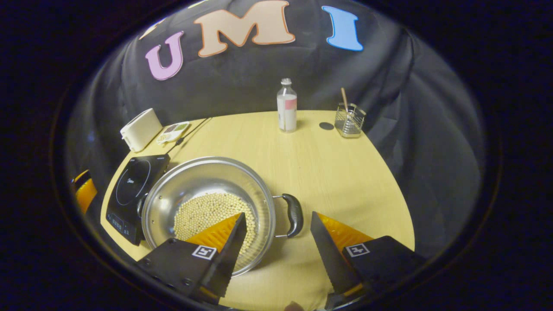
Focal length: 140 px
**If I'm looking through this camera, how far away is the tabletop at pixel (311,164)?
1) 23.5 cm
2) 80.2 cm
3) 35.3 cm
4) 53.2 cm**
3

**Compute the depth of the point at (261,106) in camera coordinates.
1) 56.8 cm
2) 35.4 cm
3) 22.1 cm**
1

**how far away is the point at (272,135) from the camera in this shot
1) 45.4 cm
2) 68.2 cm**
1

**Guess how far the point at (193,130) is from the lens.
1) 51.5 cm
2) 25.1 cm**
1

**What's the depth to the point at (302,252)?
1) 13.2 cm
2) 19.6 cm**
2

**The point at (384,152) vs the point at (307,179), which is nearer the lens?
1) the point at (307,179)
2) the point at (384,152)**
1

